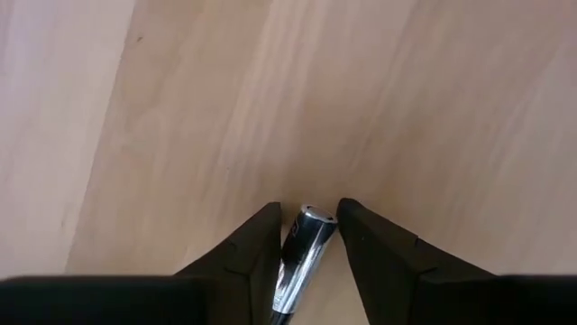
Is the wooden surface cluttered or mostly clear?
The visible part of the wooden surface is mostly clear.

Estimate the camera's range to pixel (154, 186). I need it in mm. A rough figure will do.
Relative to the camera, pixel (154, 186) sits at a depth of 97 mm.

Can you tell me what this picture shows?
It is a close-up view from a gripper with two black fingers over a light wooden surface, with a shiny, dark and silvery cylindrical object between the fingertips.

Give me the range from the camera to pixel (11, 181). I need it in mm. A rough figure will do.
Pixel (11, 181) sits 104 mm from the camera.

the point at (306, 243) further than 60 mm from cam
Yes

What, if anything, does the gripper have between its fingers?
A slim, shiny cylindrical object with dark and silvery parts is between its fingertips.

